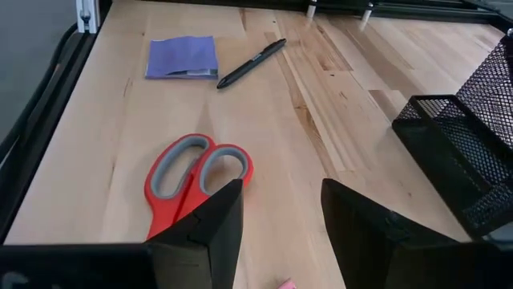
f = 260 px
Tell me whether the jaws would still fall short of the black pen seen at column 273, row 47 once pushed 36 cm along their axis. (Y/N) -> N.
